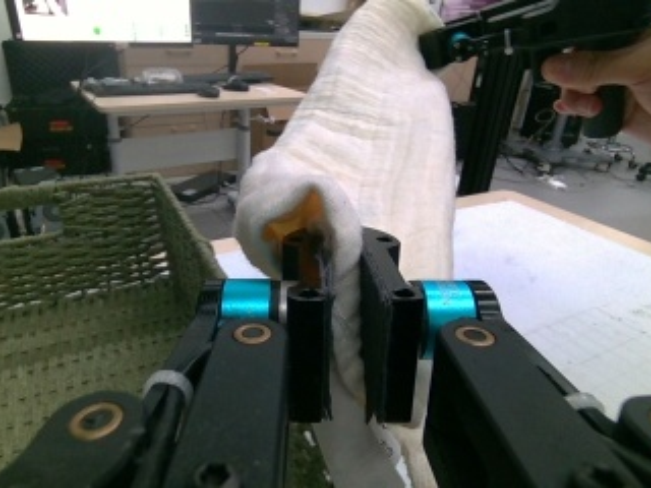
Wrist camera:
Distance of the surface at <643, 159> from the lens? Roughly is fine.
350cm
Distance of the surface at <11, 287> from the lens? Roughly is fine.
37cm
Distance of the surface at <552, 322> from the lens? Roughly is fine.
46cm
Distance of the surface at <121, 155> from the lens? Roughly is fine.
179cm
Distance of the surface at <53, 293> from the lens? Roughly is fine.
39cm
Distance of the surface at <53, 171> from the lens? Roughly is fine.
166cm
